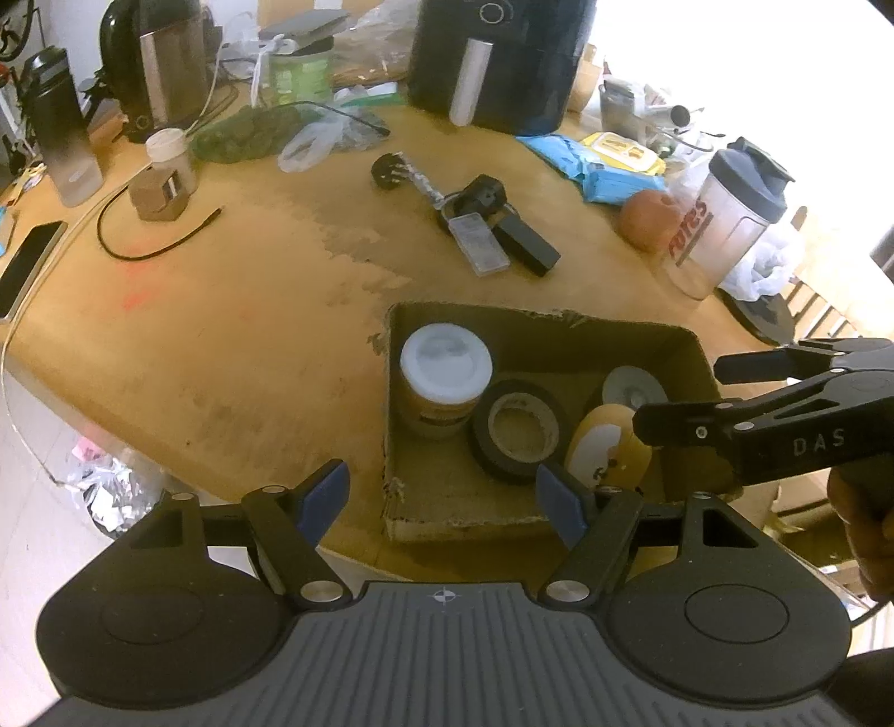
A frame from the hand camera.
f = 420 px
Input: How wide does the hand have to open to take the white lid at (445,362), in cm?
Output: about 5.4 cm
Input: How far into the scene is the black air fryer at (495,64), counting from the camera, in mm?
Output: about 452 mm
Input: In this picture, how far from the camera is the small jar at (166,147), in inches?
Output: about 12.5 in
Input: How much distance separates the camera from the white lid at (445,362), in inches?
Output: about 9.6 in
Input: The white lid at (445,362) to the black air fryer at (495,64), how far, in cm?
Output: about 47.1 cm
